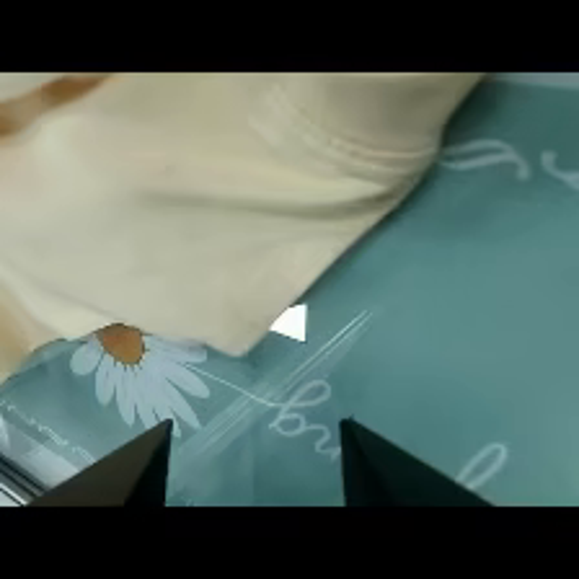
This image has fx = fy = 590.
### How far off is the spot at x=221, y=218 from whoever took this picture?
A: 36.8 cm B: 21.8 cm
B

### Which is the far one, the spot at x=528, y=401 or the spot at x=68, y=409?
A: the spot at x=68, y=409 B: the spot at x=528, y=401
A

### Find the distance between the spot at x=164, y=466 and the camera.
A: 18.3 cm B: 4.2 cm C: 8.7 cm
A

### Could you estimate how far the spot at x=262, y=314 is from the camera?
A: 8.1 cm B: 16.3 cm C: 11.5 cm D: 23.2 cm
D

### How far does the camera sit from the spot at x=445, y=342?
A: 39.2 cm B: 18.9 cm
B

### Tell me the distance from the viewpoint to the spot at x=427, y=200.
A: 5.0 cm B: 17.4 cm C: 9.4 cm D: 32.4 cm
B

### Say how far the spot at x=445, y=342 is from the spot at x=68, y=409.
A: 8.3 cm B: 18.3 cm C: 27.2 cm D: 12.4 cm
C

### Distance between the spot at x=221, y=218 and the spot at x=427, y=200 please
A: 15.0 cm B: 29.3 cm C: 57.2 cm D: 7.7 cm
D

